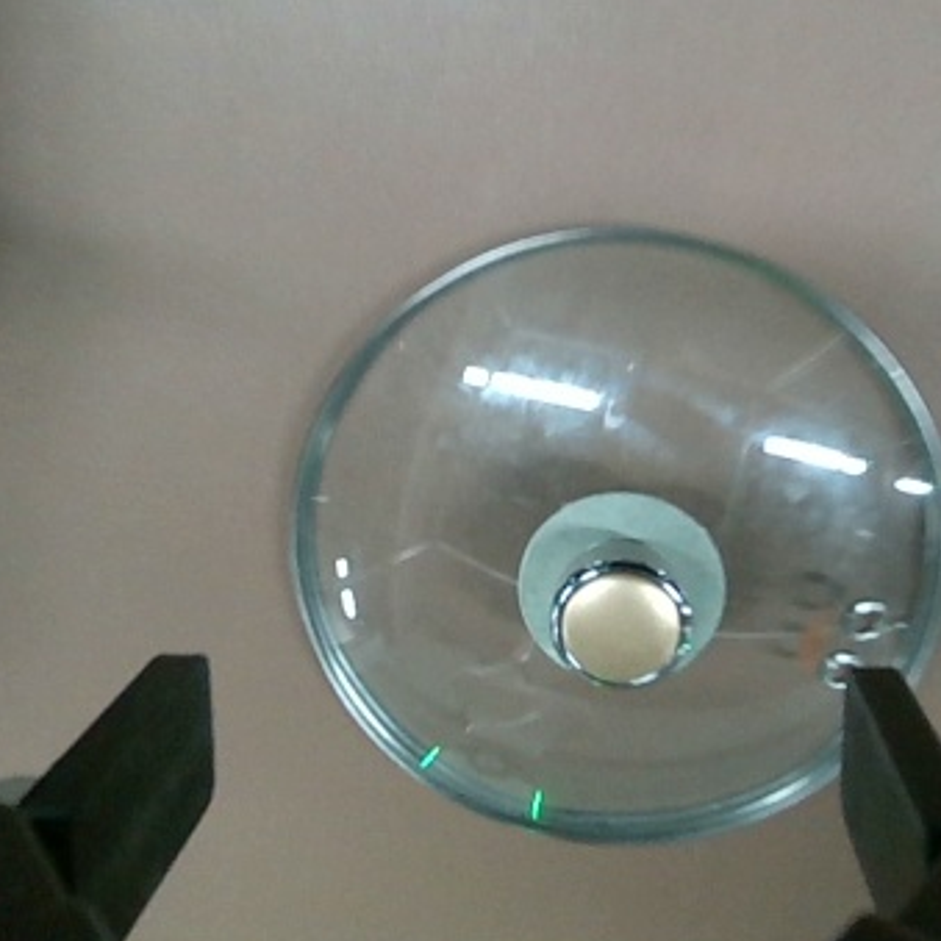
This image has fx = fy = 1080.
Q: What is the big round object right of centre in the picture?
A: A glass pot lid
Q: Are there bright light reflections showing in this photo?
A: Yes, several bright white reflections are visible.
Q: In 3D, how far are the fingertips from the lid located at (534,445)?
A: 22.9cm
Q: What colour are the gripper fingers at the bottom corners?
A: Black
